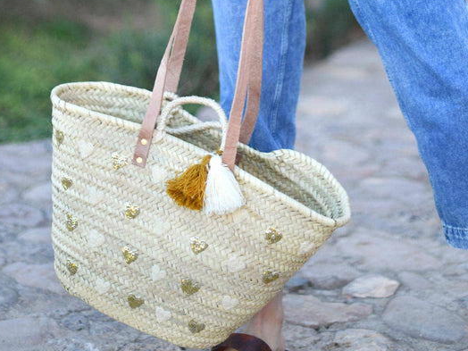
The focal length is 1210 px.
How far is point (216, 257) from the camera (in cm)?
180.4
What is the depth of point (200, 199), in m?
1.750
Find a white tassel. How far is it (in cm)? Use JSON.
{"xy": [221, 189], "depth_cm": 173.3}
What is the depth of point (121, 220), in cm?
185.8
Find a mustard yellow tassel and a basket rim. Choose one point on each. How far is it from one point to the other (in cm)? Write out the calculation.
Mustard yellow tassel: pixel (190, 185), depth ≈ 176.0 cm
Basket rim: pixel (197, 150), depth ≈ 180.3 cm
Difference in the image plane ≈ 4.9 cm
Depth difference = 180.3 − 176.0 = 4.3 cm
Total distance = √(difference in the image plane² + depth difference²) = √(4.9² + 4.3²) = 6.5 cm
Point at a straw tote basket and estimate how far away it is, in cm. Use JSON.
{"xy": [169, 235], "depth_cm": 182.2}
